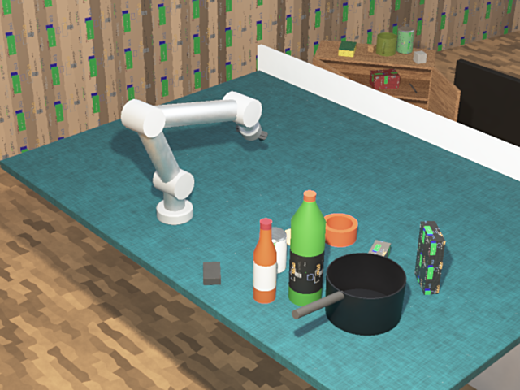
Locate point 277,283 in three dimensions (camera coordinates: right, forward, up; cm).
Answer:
(4.7, 248.1, -23.5)

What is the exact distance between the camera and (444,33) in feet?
20.893

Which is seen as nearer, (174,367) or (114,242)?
(114,242)

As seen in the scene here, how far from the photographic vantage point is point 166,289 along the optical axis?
13.008ft

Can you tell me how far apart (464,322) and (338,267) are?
34.4 centimetres

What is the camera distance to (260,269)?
7.713 feet

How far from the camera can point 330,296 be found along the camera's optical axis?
2225mm

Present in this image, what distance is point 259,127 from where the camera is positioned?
2.831 metres

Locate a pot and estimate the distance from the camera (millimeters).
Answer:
(365, 283), 2447 millimeters

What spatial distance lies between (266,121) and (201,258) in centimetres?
90.0

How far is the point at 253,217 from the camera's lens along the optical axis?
276.9 centimetres

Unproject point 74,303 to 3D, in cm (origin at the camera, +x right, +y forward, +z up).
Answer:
(-77.3, 387.2, -45.2)

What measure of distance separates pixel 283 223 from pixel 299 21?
10.157 feet

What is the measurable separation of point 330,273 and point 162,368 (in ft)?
4.463

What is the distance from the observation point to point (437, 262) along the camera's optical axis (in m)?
2.395

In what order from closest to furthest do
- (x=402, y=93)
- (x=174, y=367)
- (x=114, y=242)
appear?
(x=114, y=242), (x=174, y=367), (x=402, y=93)

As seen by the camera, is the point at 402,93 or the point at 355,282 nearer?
the point at 355,282

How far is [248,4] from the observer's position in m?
5.358
